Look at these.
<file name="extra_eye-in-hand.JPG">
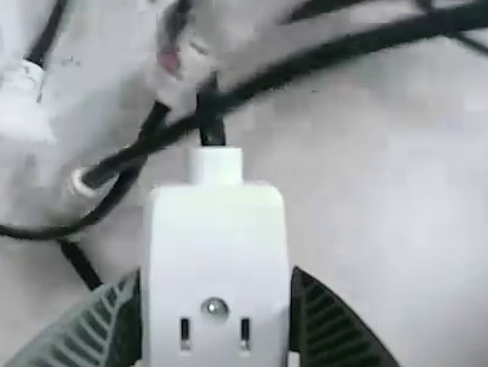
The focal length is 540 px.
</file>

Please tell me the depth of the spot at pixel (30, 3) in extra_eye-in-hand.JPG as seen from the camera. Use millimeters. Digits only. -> 185
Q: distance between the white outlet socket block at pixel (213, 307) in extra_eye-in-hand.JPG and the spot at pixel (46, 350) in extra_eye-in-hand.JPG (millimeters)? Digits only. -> 34
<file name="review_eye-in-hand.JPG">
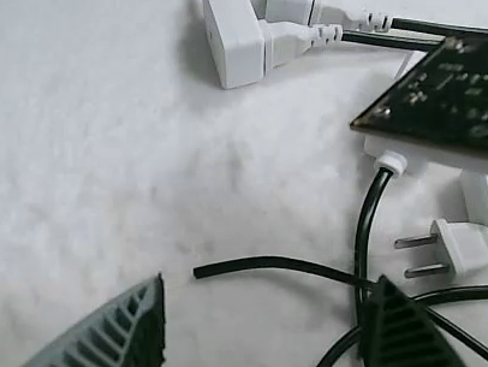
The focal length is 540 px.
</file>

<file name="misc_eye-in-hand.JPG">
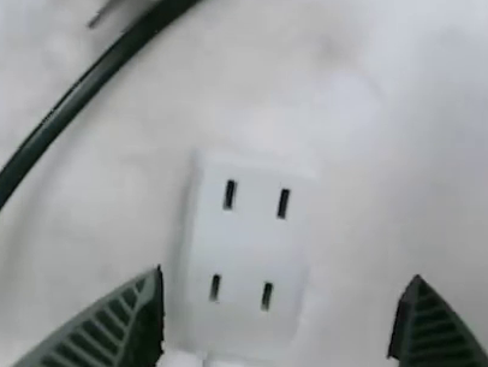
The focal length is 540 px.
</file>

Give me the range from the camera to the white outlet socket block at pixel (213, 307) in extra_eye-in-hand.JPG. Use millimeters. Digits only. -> 111
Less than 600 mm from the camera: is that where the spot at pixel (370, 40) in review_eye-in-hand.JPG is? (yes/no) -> yes
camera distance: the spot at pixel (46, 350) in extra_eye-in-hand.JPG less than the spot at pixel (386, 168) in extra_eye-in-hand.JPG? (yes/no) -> yes
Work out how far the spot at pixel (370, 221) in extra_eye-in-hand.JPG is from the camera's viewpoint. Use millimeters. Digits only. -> 202
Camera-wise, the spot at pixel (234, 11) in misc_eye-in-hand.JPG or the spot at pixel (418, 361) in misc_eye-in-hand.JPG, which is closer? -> spot at pixel (418, 361) in misc_eye-in-hand.JPG
